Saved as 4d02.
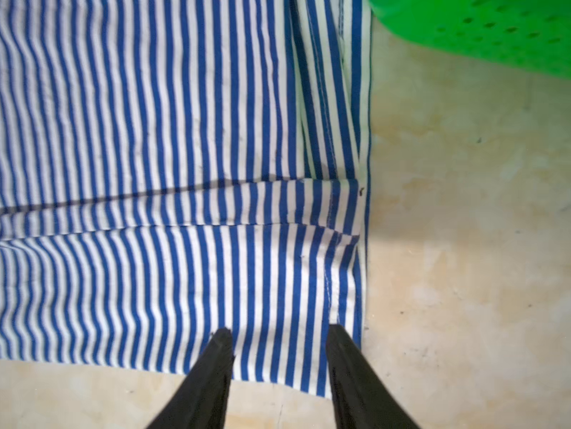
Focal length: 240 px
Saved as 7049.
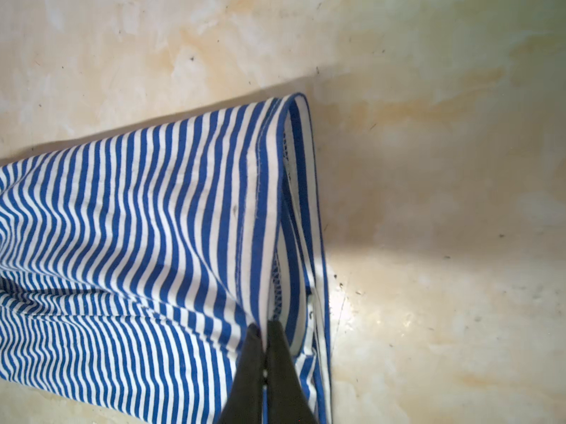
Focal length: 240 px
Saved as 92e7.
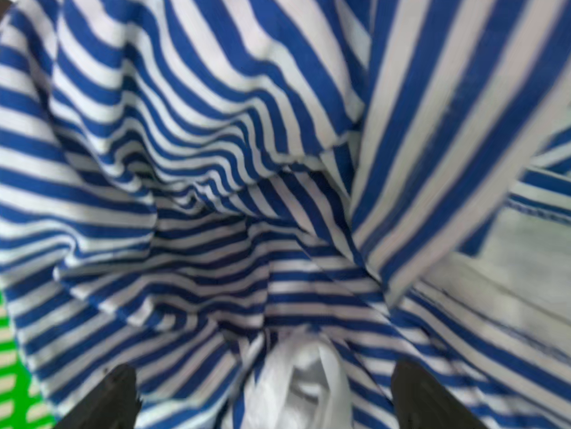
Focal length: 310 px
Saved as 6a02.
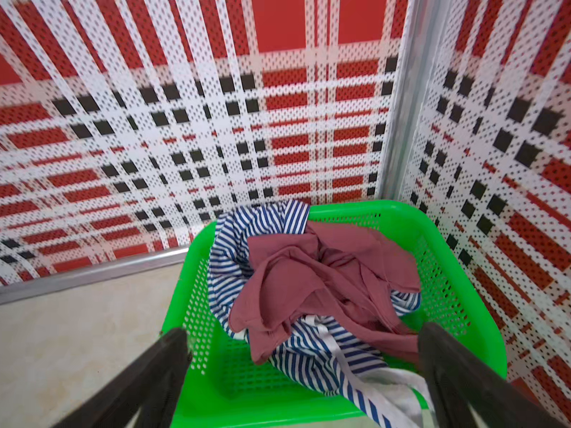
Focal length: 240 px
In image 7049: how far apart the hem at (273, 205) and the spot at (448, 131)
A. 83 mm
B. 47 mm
A.
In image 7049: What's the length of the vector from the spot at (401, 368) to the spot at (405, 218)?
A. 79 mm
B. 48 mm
A.
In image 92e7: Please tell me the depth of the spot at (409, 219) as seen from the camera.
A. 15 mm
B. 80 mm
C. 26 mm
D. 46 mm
B.
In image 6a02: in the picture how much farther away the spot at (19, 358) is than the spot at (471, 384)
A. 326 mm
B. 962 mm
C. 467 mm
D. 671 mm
A.
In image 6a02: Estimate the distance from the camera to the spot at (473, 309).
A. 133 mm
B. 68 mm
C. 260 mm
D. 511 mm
C.
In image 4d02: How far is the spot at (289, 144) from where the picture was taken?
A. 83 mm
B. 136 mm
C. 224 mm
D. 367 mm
B.
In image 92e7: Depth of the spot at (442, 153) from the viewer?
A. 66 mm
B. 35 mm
A.
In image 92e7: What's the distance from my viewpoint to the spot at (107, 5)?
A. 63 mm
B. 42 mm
A.
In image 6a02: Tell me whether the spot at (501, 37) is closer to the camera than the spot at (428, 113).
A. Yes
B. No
A.
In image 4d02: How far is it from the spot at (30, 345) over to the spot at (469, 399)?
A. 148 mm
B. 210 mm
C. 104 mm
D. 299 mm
D.
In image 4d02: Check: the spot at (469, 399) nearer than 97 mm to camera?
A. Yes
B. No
B.
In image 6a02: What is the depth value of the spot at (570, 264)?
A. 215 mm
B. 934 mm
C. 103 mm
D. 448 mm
A.
